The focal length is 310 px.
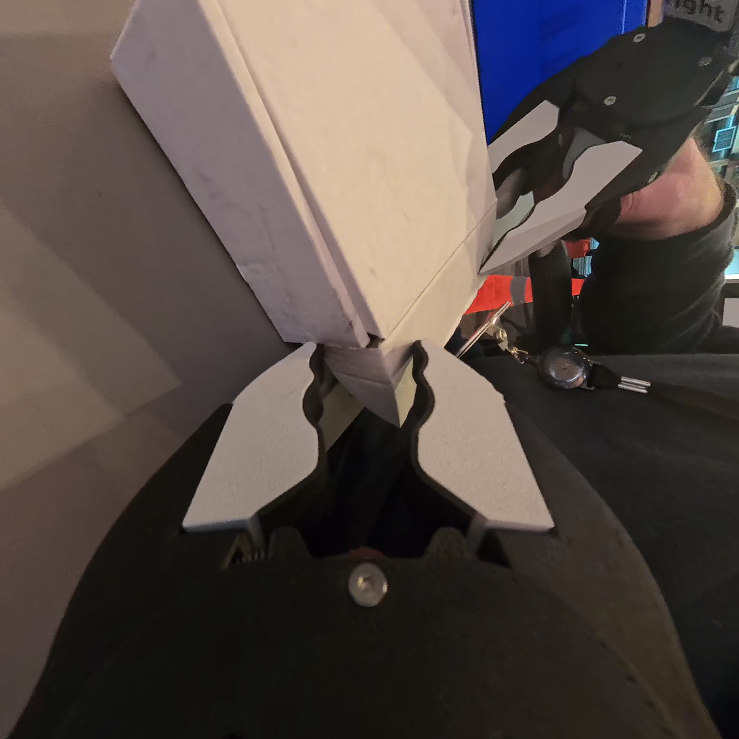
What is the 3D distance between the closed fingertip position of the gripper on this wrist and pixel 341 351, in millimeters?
17

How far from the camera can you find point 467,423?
0.08 meters

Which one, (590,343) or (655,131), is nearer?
(655,131)

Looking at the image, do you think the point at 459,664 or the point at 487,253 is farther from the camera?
the point at 487,253

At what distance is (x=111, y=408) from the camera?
0.10 meters

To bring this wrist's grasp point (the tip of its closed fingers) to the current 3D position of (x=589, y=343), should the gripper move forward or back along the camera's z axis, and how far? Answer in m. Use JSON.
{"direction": "forward", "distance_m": 0.202}

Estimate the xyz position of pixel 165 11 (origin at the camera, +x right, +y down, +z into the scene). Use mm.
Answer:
(-46, -81, 70)

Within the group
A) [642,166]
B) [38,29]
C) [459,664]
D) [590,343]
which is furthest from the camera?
[590,343]

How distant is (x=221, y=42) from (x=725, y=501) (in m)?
0.27

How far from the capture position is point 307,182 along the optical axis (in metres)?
0.09

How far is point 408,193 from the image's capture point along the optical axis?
0.405 feet

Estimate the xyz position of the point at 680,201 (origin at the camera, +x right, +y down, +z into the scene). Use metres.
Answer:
(0.209, -0.113, 0.208)

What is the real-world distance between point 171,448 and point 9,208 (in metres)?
0.09

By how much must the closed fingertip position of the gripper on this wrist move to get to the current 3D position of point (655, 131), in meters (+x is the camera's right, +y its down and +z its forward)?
(0.160, -0.122, 0.030)

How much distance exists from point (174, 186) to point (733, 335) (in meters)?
0.46

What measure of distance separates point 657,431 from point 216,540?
0.798ft

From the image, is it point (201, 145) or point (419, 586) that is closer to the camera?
point (419, 586)

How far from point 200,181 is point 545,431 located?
0.23m

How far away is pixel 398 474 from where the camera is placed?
209mm

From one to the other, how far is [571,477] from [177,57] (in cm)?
13.8

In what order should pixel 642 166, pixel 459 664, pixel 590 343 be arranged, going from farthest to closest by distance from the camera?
pixel 590 343 → pixel 642 166 → pixel 459 664

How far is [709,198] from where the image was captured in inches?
8.56

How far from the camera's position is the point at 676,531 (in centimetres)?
15.0

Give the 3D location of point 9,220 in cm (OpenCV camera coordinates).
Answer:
(-9.7, -4.0, 8.4)

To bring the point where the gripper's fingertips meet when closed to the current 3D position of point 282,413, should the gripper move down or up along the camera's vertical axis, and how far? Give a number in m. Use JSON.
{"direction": "down", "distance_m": 0.023}

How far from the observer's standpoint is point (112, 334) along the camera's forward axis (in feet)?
0.34

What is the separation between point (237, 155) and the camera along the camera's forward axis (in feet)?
0.29
